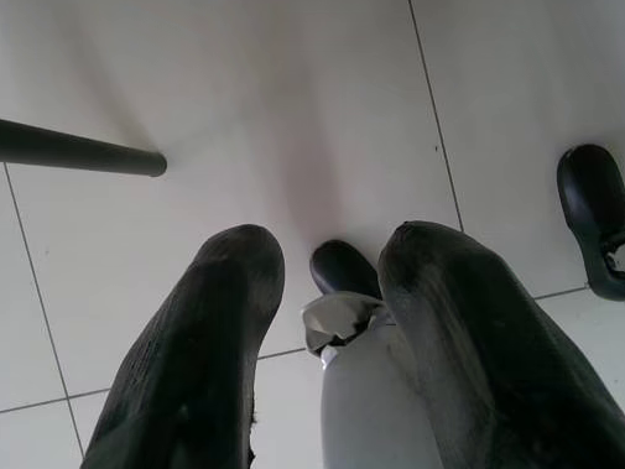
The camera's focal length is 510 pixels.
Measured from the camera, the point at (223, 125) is 66 centimeters away.
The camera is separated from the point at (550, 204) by 66 centimeters.
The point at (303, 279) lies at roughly 68 centimeters from the camera.
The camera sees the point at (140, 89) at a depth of 67 centimeters.
